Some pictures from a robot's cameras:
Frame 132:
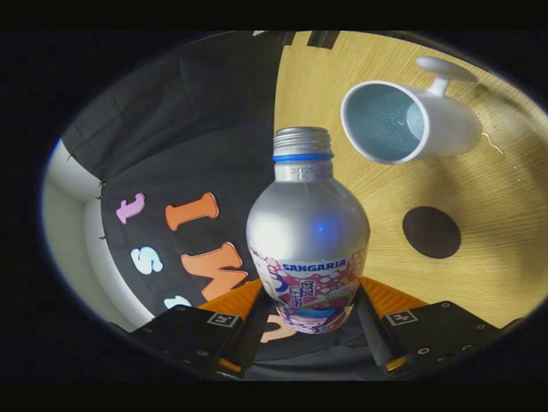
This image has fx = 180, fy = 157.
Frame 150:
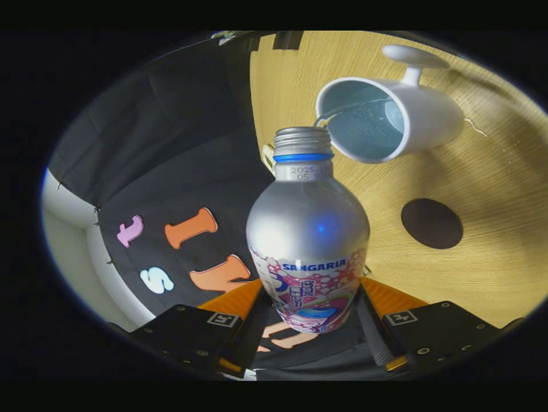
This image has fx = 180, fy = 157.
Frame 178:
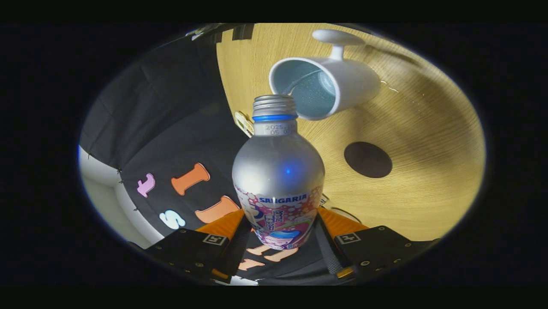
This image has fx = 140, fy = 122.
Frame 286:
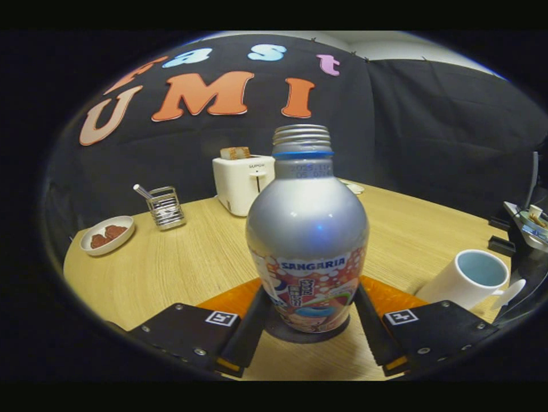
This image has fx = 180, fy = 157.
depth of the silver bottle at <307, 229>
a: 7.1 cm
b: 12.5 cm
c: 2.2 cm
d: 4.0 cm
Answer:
a
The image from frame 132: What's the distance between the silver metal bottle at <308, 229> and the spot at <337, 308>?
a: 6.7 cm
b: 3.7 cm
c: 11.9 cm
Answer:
a
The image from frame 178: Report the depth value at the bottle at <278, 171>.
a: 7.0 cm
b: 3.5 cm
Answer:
a
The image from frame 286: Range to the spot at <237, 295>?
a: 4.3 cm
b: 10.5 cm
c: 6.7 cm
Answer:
b
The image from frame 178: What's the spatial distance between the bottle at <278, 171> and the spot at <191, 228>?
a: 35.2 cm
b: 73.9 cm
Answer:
b
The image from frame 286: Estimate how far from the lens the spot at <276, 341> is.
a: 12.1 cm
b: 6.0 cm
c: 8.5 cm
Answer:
a
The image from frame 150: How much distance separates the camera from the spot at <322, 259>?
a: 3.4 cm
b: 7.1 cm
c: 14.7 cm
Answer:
b
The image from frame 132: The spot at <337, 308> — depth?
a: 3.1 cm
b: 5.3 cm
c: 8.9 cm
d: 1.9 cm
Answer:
c
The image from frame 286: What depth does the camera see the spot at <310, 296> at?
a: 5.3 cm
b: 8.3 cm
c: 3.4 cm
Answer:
b
